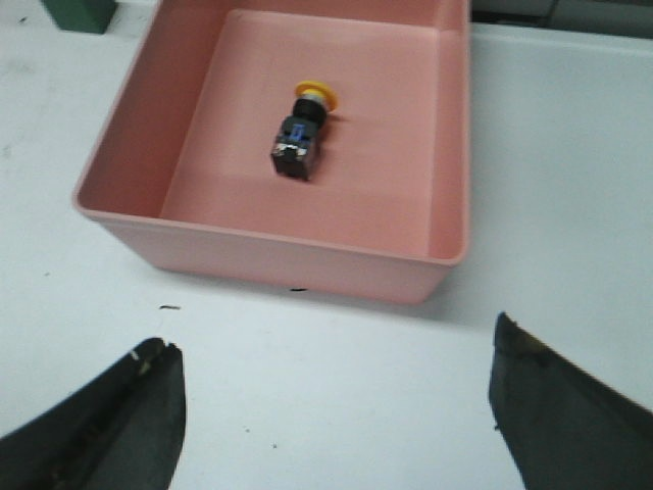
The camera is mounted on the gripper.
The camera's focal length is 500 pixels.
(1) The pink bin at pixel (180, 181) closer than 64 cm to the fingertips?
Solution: Yes
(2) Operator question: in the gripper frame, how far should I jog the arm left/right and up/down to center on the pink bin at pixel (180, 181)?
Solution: Left: 12.6 cm, down: 3.7 cm
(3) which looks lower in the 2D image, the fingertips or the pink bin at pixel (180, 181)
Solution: The fingertips
